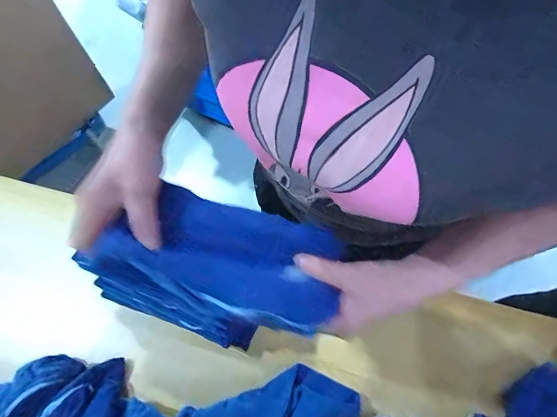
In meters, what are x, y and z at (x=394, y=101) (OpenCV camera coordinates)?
(0.066, -0.060, 0.179)

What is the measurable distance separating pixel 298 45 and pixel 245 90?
4.7 cm

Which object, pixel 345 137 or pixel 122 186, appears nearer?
pixel 345 137

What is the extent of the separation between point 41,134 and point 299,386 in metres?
1.628

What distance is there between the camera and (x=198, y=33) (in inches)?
14.65

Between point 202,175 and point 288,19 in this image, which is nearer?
point 288,19

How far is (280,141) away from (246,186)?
140.1 cm

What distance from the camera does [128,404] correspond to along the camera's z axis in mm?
511

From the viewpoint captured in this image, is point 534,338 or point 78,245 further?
point 534,338

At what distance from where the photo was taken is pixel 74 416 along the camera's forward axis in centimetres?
48.9

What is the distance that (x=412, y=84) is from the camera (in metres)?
0.170

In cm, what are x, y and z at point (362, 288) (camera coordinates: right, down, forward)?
(8.4, 8.0, 31.7)

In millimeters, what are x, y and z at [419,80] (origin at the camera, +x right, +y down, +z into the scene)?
(75, -68, 167)

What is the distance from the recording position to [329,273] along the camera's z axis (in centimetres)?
32.6

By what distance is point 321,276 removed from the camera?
1.061 ft

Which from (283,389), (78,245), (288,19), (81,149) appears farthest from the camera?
(81,149)

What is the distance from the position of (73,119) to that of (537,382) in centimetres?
189.0

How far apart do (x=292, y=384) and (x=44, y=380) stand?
370mm

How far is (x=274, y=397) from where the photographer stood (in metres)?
0.499

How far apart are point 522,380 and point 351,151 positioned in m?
0.557

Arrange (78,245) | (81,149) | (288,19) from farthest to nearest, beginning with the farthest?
(81,149) → (78,245) → (288,19)

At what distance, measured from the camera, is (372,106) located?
0.612ft

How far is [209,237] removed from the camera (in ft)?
1.123
